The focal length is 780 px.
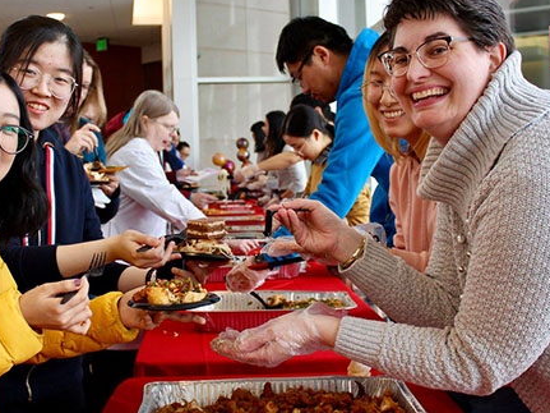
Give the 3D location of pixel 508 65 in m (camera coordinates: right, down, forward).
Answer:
(0.37, -0.22, 1.25)

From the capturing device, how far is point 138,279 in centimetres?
206

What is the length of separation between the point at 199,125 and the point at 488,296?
27.4 feet

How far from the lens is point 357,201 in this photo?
12.7 feet

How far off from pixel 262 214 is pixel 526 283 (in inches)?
154

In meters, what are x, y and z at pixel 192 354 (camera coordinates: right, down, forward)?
(-0.18, 0.33, 1.72)

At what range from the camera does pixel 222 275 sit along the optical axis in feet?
9.25

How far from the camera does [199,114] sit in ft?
30.7

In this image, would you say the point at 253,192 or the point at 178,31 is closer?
the point at 253,192

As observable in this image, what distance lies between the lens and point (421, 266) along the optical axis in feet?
6.93

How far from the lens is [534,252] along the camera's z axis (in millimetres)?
1079

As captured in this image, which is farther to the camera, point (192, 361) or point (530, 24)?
point (530, 24)

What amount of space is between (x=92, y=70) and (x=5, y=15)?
6.35 metres

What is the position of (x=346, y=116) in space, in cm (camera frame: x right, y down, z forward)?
(27, -33, 292)

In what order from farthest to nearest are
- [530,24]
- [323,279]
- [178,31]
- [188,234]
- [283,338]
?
[178,31] > [530,24] > [323,279] > [188,234] > [283,338]

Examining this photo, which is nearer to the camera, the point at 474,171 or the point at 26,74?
the point at 474,171

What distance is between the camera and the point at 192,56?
9029 millimetres

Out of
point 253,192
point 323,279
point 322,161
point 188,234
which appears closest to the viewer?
point 188,234

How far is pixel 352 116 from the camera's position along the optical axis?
2.90 metres

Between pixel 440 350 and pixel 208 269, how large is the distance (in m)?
1.02

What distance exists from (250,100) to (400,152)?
7.30 meters

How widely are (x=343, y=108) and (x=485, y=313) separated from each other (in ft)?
6.16

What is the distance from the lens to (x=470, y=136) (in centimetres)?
125
